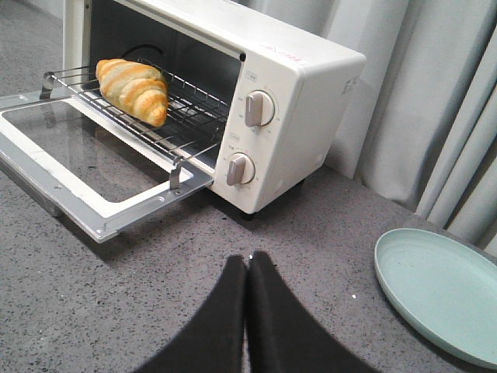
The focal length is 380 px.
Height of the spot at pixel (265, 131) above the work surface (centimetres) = 13.3
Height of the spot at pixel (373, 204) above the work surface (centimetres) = 0.0
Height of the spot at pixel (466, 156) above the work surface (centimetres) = 11.7
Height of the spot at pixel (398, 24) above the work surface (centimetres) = 24.8
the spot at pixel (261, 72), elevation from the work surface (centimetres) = 18.7
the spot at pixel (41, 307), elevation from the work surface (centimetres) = 0.0
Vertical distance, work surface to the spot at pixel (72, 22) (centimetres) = 13.7
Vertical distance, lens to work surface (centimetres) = 29.1
